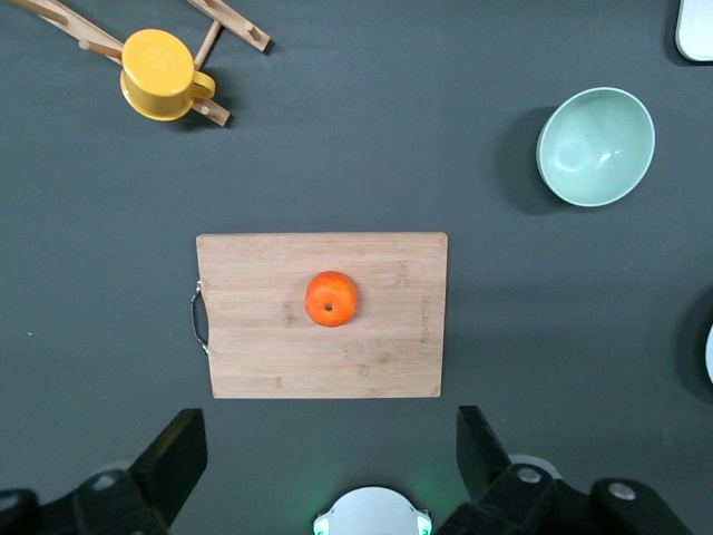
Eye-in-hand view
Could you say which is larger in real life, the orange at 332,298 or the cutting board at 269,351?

The cutting board

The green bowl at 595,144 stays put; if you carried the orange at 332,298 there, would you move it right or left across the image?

Right

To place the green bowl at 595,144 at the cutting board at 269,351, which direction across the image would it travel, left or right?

Left

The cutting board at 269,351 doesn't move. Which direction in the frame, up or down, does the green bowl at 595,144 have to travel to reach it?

Down

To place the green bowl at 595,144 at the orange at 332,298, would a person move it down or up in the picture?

Down

